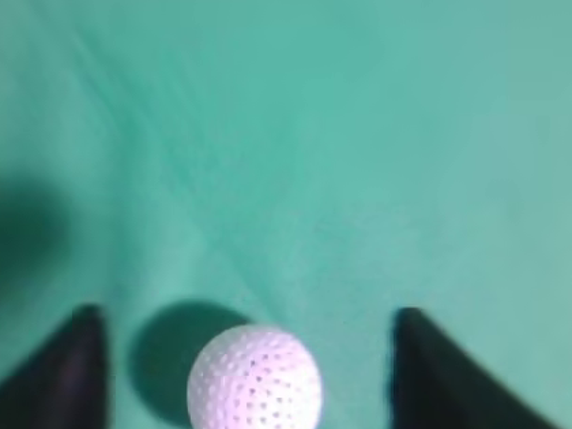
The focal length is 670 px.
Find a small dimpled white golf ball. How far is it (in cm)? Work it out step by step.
Pixel: (256, 396)
Opposite edges: (187, 396), (323, 396)
Size in the image = 323 - 187 = 136 px
True size: about 4.4 cm
Depth = focal length * true size / size in the image = 670 * 4.4 / 136 = 21.7 cm
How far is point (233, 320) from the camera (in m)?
0.249
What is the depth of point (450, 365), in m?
0.095
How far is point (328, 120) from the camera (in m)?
0.258
